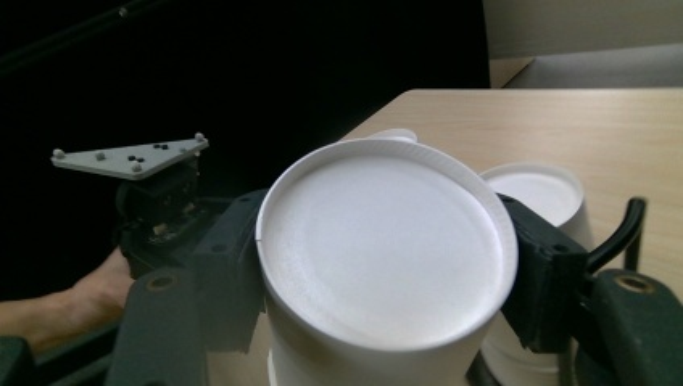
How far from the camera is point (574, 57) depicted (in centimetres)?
191.6

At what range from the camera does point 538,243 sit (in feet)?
0.24

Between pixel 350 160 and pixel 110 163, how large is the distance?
0.21 m

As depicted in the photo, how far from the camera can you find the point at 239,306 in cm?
7.3

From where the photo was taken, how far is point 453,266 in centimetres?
7.7

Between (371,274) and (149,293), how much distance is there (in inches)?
1.69

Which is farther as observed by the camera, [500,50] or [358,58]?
[500,50]

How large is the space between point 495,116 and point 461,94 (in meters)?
0.12

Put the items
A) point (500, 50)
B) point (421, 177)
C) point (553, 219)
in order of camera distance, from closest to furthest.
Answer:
point (421, 177) → point (553, 219) → point (500, 50)

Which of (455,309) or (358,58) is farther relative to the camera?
(358,58)

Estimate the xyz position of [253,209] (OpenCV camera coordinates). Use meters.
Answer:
(-0.022, 0.004, 0.088)

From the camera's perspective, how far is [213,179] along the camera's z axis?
102.5 centimetres

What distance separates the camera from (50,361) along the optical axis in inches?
2.37

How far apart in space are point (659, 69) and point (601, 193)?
1725mm

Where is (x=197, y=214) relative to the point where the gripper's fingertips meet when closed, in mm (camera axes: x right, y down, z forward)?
(-116, 10, 149)

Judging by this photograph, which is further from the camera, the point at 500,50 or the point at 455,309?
the point at 500,50

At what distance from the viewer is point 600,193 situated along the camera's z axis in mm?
323

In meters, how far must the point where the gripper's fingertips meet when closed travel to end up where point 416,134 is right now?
0.47

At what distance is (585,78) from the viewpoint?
170.9 cm

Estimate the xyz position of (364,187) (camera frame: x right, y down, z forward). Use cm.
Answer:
(0.6, -0.1, 9.3)

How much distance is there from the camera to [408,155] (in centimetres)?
9.7

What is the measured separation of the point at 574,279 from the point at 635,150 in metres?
0.38

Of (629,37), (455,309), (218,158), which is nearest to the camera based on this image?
(455,309)

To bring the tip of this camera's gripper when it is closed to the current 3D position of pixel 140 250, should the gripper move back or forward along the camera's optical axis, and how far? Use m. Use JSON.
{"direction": "forward", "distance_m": 0.119}

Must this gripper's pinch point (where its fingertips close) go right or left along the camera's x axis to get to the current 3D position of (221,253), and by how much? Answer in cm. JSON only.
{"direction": "left", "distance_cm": 3.3}

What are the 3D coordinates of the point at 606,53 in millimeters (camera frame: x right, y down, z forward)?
(1369, -716, 1790)

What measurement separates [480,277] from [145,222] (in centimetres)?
23.1
